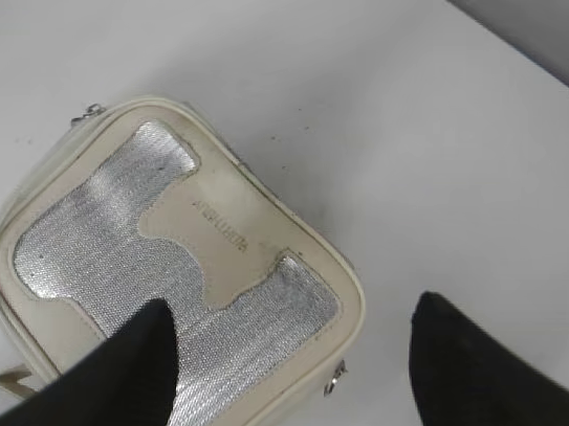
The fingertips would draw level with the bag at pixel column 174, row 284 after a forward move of 120 millimetres.
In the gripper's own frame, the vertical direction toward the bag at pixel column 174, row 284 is down.
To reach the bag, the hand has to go left.
